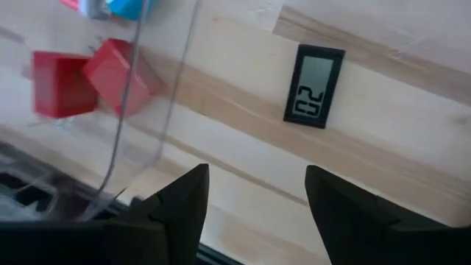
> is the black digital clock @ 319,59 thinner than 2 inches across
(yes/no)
Yes
